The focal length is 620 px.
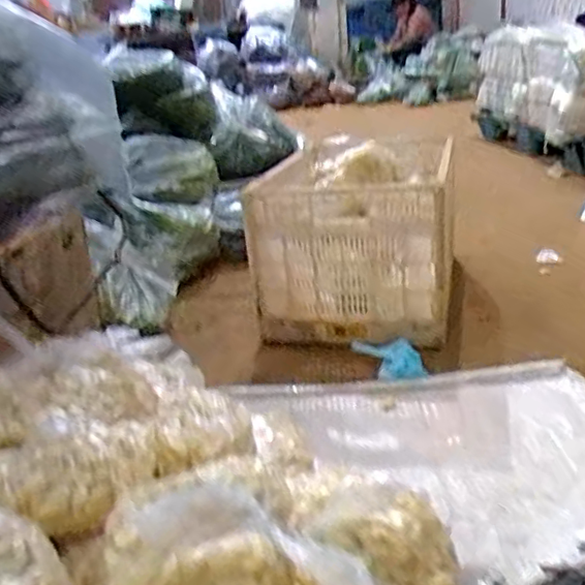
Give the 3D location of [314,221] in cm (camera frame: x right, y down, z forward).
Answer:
(4.2, -13.4, 116.7)

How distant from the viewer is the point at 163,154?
185.4 cm

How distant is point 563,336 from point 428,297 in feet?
1.763

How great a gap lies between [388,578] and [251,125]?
1728 millimetres

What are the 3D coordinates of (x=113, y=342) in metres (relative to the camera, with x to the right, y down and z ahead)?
(-0.214, 0.060, 0.737)

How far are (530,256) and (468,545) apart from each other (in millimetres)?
1976

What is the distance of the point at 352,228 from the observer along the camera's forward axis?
1.147 m

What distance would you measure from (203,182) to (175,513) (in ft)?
4.468

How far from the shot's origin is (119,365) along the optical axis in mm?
759

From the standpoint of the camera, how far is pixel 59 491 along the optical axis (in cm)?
55.5

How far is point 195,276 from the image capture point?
5.056ft

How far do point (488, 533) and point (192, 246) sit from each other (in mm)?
1056

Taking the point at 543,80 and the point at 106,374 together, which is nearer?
the point at 106,374

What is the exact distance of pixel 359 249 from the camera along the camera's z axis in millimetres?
1155

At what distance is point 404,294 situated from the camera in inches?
44.79

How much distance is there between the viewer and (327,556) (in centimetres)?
50.4

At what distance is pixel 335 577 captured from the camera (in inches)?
19.03

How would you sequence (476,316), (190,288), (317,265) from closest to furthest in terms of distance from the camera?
1. (317,265)
2. (476,316)
3. (190,288)

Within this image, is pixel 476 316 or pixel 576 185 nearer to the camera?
pixel 476 316

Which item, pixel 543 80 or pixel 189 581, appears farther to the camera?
pixel 543 80

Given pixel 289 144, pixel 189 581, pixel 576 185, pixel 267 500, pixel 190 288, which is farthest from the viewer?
pixel 576 185

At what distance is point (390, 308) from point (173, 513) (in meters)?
0.719

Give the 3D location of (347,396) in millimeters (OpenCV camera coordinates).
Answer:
(90, 169, 1008)
